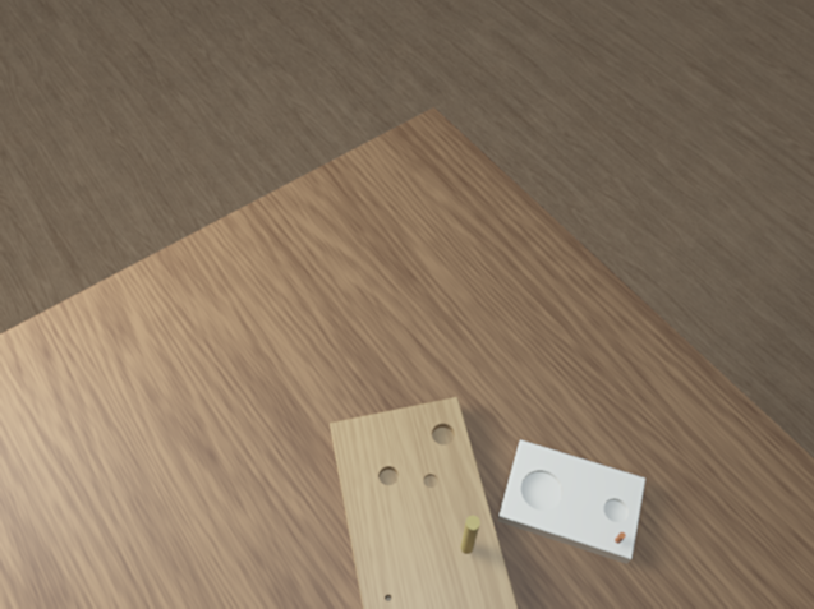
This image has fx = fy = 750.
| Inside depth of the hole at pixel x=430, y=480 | 0.4 centimeters |
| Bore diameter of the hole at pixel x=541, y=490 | 2.8 centimeters |
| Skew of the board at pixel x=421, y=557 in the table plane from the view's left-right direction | 77° |
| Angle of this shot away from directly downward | 33° |
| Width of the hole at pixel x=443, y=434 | 1.6 centimeters |
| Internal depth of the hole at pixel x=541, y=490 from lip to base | 0.4 centimeters |
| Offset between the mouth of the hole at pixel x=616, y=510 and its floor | 0.5 centimeters |
